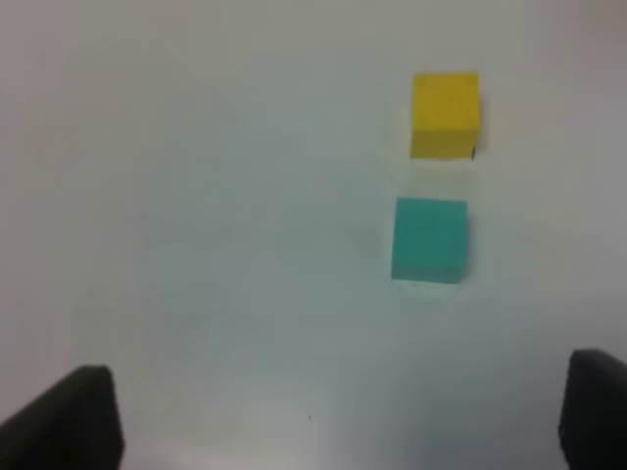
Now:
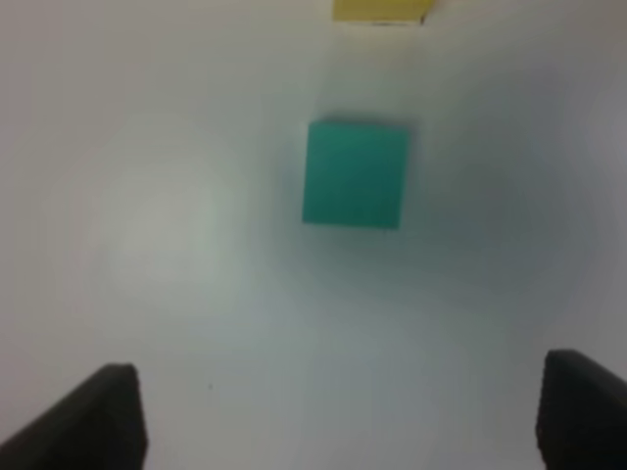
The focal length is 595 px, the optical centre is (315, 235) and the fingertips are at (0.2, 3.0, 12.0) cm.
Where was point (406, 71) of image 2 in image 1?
[463, 185]
